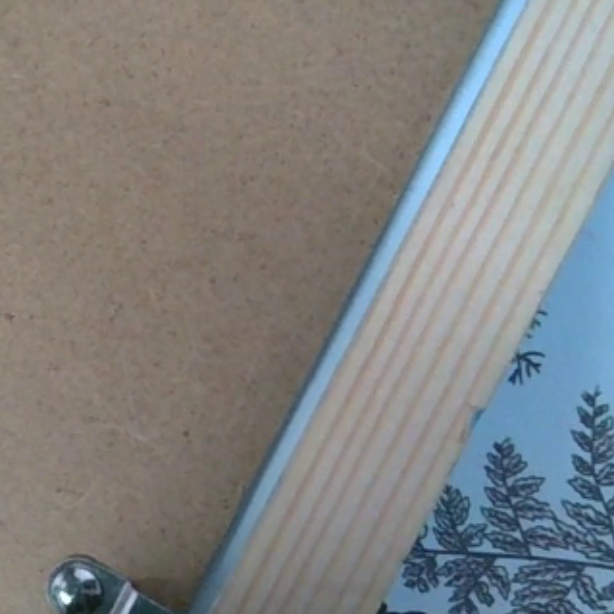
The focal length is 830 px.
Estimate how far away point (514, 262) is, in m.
0.085
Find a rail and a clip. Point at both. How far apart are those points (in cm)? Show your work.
Rail: pixel (470, 268), depth ~ 8.5 cm
Clip: pixel (114, 611), depth ~ 10.0 cm
Difference in the image plane ~ 5.5 cm
Depth difference = 10.0 - 8.5 = 1.5 cm
Straight-line distance = sqrt(difference in the image plane**2 + depth difference**2) = sqrt(5.5**2 + 1.5**2) = 5.7 cm
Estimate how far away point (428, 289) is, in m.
0.086
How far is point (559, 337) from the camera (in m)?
0.101
